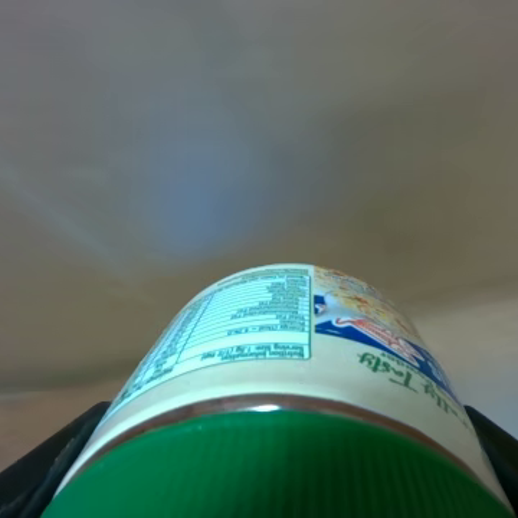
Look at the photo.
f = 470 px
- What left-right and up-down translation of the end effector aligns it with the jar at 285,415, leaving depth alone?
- For the TCP to aim directly at the jar at 285,415, the required in-plane correction is 0 mm left and 27 mm up.
